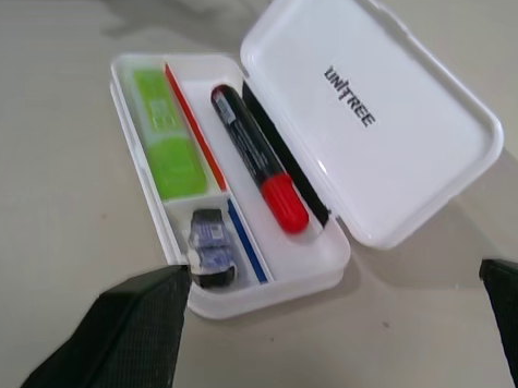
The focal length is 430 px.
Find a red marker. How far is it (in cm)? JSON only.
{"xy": [251, 157], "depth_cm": 25.7}
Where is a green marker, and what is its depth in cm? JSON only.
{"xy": [163, 132], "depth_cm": 25.2}
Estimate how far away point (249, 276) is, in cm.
22.3
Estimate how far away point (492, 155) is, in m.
0.195
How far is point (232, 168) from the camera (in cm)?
27.2
